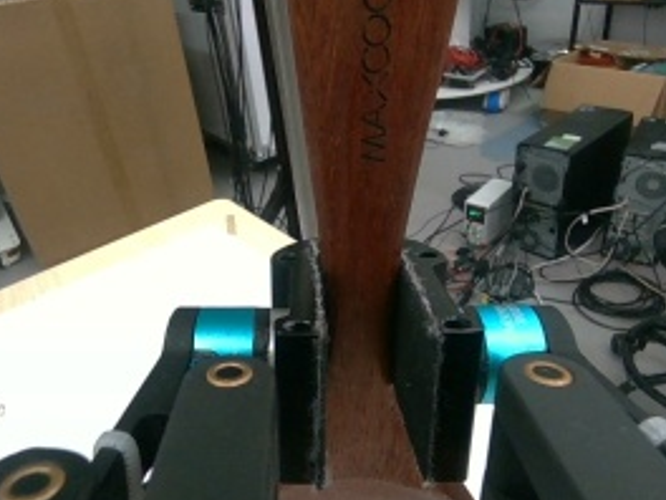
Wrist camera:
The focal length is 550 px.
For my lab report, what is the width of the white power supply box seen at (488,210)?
16.6 cm.

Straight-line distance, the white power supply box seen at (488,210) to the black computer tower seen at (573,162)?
29.3 cm.

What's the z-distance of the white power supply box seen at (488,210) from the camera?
176.1 cm.

